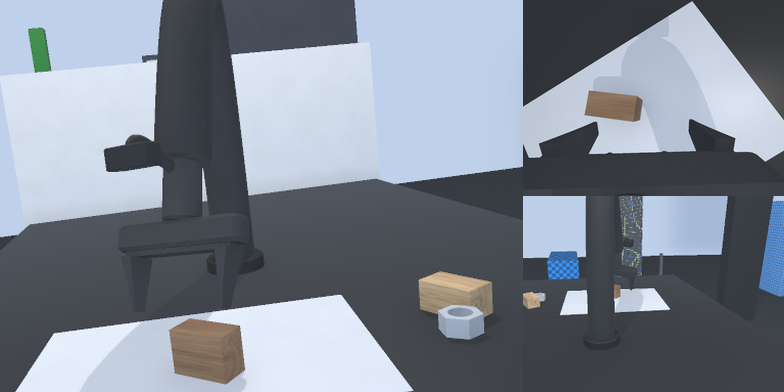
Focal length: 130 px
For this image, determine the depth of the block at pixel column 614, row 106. approximately 0.155 meters
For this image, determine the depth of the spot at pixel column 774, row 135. approximately 0.178 meters
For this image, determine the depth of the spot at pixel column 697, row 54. approximately 0.202 meters
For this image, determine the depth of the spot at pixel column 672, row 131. approximately 0.189 meters
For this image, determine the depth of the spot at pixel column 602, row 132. approximately 0.197 meters
